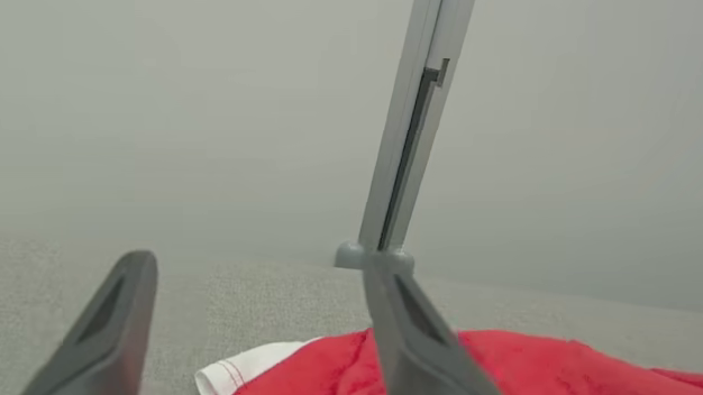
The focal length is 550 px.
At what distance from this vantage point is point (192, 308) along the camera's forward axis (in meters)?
0.362

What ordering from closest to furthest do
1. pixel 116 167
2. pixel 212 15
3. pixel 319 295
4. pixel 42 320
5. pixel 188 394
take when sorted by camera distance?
pixel 188 394 < pixel 42 320 < pixel 319 295 < pixel 212 15 < pixel 116 167

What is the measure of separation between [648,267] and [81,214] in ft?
2.678

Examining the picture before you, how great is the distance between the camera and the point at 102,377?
2.86 inches

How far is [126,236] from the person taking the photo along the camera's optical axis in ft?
2.436

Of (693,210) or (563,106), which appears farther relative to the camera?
(693,210)

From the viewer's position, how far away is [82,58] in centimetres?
64.9

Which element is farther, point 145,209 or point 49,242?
point 145,209

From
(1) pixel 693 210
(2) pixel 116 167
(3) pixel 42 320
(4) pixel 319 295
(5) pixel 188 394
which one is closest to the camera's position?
(5) pixel 188 394

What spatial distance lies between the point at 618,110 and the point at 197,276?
0.591m

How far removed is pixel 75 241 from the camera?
0.425 meters

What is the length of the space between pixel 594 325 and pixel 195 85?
1.661 feet

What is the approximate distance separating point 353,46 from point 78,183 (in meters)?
0.407

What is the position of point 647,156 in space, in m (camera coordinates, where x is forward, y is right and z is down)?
(0.776, 0.384, -0.052)

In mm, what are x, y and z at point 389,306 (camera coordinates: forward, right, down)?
(93, 6, 18)

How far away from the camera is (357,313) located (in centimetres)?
39.2

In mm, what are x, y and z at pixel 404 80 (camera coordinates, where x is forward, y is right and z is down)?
(704, 63, -144)

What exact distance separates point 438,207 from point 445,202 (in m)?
0.011

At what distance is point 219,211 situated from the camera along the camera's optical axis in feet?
2.449

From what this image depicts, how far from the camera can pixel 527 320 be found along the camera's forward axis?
1.415 ft

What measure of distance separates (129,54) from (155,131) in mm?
100

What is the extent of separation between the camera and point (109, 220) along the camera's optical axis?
2.413 feet
